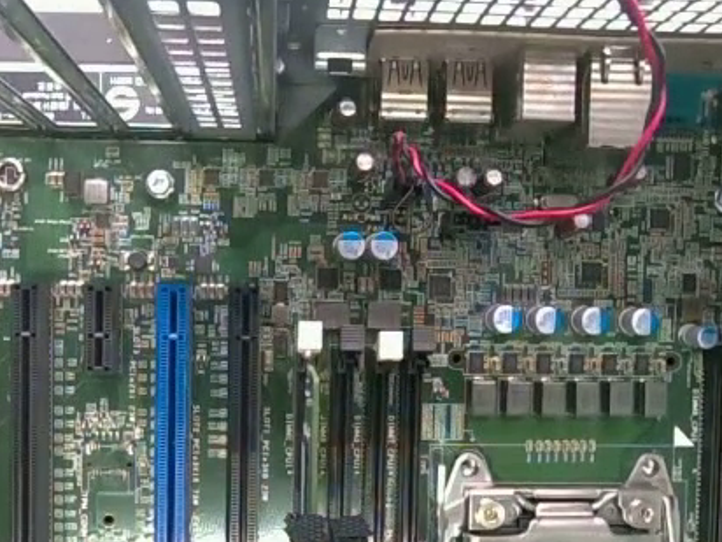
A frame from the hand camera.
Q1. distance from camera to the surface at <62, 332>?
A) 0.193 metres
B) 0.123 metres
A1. A

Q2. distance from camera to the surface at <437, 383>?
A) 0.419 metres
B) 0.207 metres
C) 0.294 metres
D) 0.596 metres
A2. B

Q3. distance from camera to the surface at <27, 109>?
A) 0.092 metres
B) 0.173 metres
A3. B

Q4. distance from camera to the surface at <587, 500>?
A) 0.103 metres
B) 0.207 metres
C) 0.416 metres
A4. B

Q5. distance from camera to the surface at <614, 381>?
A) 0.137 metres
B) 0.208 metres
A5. B

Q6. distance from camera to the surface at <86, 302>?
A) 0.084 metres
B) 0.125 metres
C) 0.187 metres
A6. C

